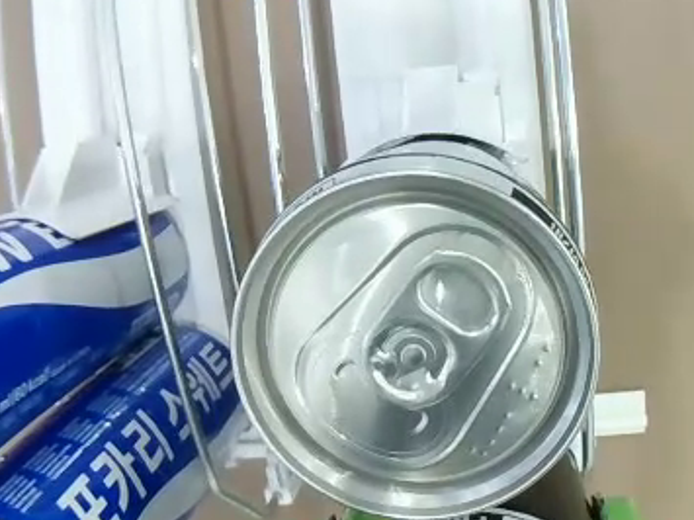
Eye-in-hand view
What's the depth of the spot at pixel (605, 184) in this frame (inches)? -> 9.0 in.
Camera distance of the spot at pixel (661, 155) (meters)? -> 0.223 m.
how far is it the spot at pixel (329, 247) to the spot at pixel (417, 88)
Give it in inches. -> 5.4 in.
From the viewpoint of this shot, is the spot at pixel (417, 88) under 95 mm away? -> No.
